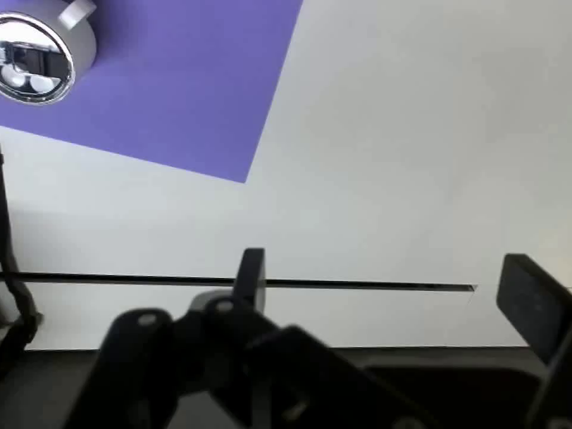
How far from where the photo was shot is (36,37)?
411 mm

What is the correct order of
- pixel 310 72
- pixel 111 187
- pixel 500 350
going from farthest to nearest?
pixel 500 350, pixel 111 187, pixel 310 72

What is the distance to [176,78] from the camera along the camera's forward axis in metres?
0.537

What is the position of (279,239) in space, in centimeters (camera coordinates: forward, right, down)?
(69.8, -1.0, 3.9)

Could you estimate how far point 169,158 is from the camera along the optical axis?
1.954 feet

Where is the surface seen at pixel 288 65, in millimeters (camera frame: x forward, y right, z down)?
(546, 4, -185)

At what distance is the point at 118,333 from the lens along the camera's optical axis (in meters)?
0.103

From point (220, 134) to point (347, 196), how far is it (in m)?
0.214

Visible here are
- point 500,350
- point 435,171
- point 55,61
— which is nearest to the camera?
point 55,61

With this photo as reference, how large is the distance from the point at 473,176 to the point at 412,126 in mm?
147

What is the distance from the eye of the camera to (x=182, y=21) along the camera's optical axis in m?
0.504

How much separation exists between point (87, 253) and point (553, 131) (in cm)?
72.8

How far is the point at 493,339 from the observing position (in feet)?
3.035

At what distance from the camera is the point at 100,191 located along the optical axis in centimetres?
61.1

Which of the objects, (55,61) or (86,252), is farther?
(86,252)

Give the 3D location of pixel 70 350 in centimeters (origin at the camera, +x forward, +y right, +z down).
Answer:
(77.2, -37.3, 23.5)

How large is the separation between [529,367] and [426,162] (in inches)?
23.46

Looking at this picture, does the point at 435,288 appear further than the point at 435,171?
Yes

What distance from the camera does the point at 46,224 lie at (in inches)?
24.78

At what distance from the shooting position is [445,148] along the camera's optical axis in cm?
64.4

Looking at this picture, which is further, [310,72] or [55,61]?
[310,72]

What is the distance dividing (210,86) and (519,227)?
576mm

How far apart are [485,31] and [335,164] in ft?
0.850
